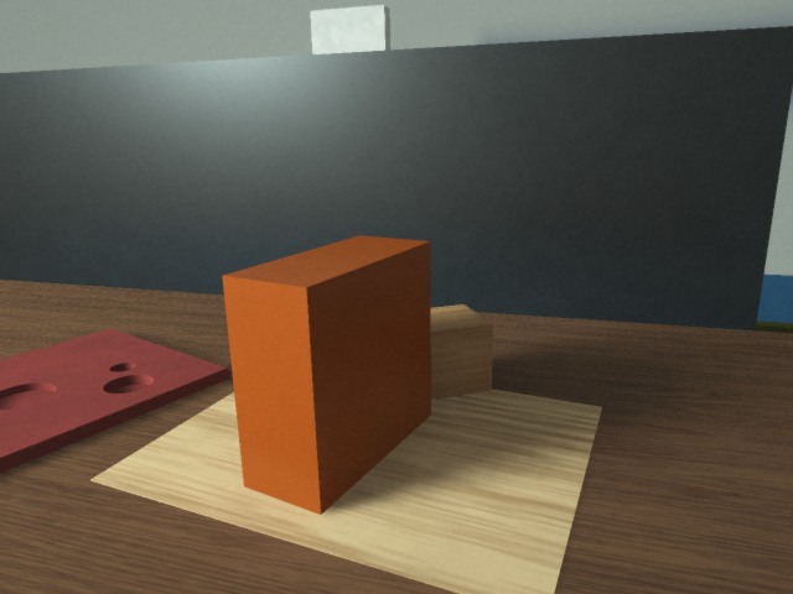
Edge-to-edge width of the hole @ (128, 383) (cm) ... 3.7
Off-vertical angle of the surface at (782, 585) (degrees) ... 90
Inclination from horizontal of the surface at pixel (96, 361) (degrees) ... 0
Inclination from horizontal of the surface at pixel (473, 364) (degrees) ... 90
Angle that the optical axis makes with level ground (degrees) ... 16
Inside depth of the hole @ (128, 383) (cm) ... 0.8
